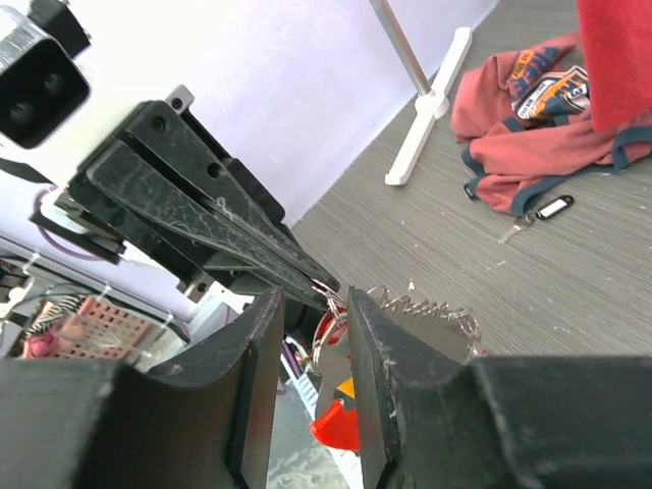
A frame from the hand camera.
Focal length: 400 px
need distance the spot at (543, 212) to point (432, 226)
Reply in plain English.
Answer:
My estimate is 15.6 cm.
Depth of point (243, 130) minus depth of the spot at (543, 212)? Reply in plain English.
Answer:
24.4 cm behind.
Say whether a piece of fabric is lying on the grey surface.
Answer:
Yes, it is.
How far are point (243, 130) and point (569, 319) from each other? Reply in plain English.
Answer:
About 60.8 cm apart.
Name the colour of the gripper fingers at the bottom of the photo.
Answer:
The gripper fingers are black.
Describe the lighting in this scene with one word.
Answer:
Bright
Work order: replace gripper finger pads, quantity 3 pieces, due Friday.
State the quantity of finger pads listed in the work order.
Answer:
3 pieces
